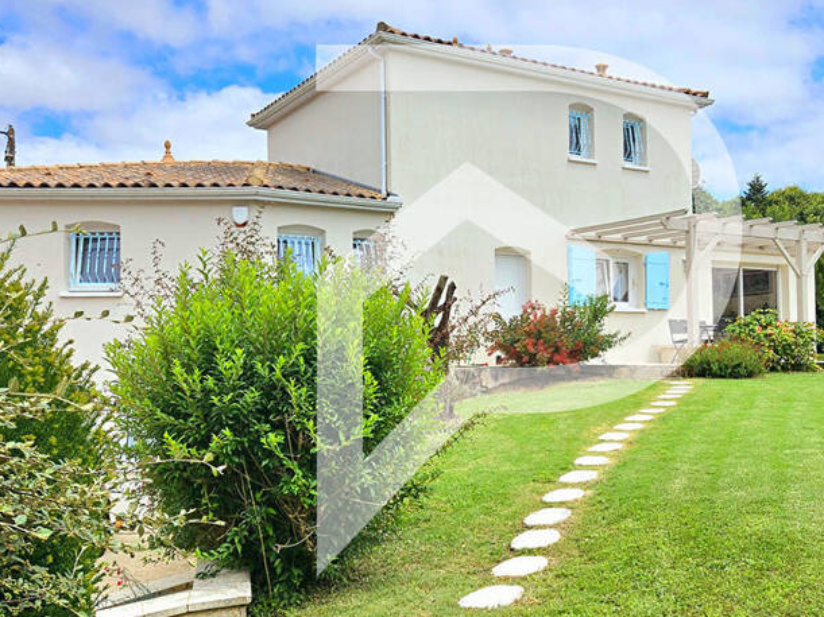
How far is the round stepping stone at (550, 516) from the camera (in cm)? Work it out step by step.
Opposite edges: (524, 517), (571, 515)
True size ≈ 31.9 cm
Size in pixels = √((571 - 524)² + (517 - 515)²) = 47 px
Focal length ≈ 780 px
Depth = focal length × true size / size in pixels = 780 × 31.9 / 47 = 529.4 cm
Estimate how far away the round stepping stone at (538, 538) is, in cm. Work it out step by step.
Opposite edges: (511, 541), (560, 537)
True size ≈ 31.4 cm
Size in pixels = √((560 - 511)² + (541 - 537)²) = 49 px
Depth = focal length × true size / size in pixels = 780 × 31.4 / 49 = 499.8 cm
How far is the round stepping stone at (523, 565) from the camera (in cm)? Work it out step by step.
Opposite edges: (493, 567), (547, 565)
True size ≈ 31.2 cm
Size in pixels = √((547 - 493)² + (567 - 565)²) = 54 px
Depth = focal length × true size / size in pixels = 780 × 31.2 / 54 = 450.7 cm
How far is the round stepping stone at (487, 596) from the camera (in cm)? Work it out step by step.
Opposite edges: (458, 601), (523, 593)
True size ≈ 33.6 cm
Size in pixels = √((523 - 458)² + (601 - 593)²) = 65 px
Depth = focal length × true size / size in pixels = 780 × 33.6 / 65 = 403.2 cm
